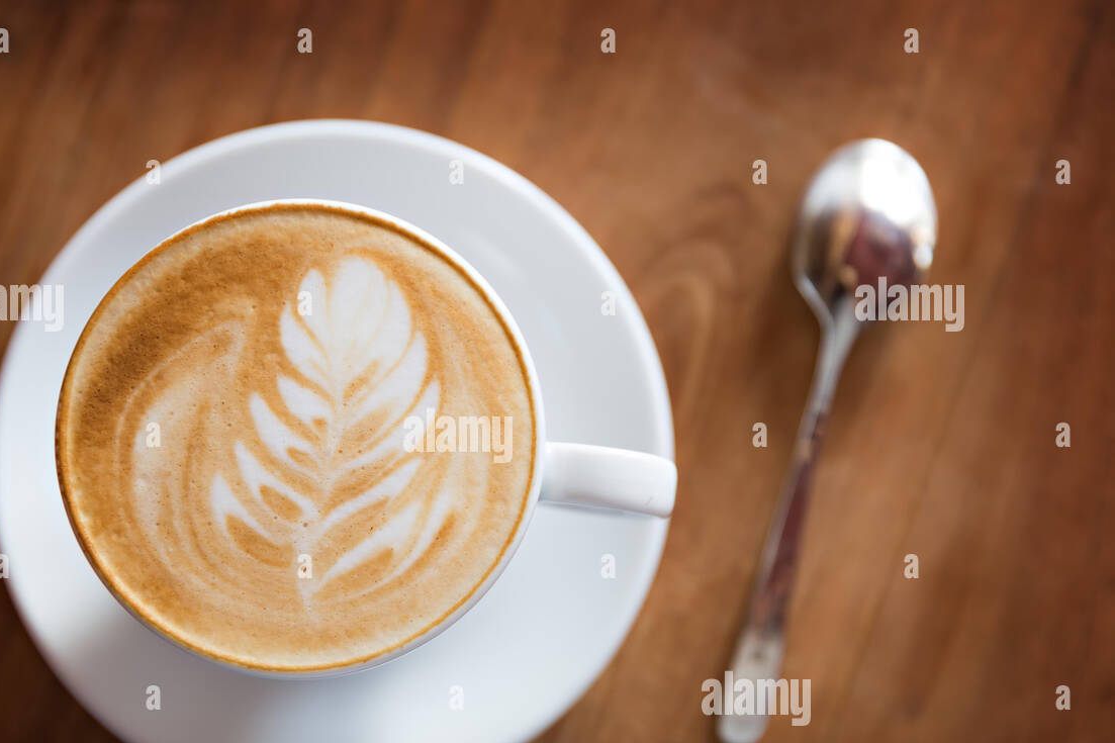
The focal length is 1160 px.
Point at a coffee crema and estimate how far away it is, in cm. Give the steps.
Position in the image: (292, 440)
Edge pixels: (60, 459), (529, 415)
Span in pixels = √((529 - 60)² + (459 - 415)²) = 471 px
Real span ≈ 9.1 cm
Distance = focal length · real span / span in pixels = 1160 · 9.1 / 471 = 22.4 cm
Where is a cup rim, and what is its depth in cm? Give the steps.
Position in the image: (527, 497)
Edge pixels: (116, 599), (506, 308)
Span in pixels = √((506 - 116)² + (599 - 308)²) = 487 px
Real span ≈ 9.4 cm
Distance = focal length · real span / span in pixels = 1160 · 9.4 / 487 = 22.4 cm
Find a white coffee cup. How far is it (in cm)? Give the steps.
Position in the image: (550, 462)
Edge pixels: (167, 241), (671, 509)
Span in pixels = √((671 - 167)² + (509 - 241)²) = 571 px
Real span ≈ 10.8 cm
Distance = focal length · real span / span in pixels = 1160 · 10.8 / 571 = 21.9 cm
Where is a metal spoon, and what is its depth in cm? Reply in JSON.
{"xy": [829, 270], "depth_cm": 28.2}
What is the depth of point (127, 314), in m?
0.225
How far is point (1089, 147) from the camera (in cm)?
29.3
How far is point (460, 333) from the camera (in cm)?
22.7
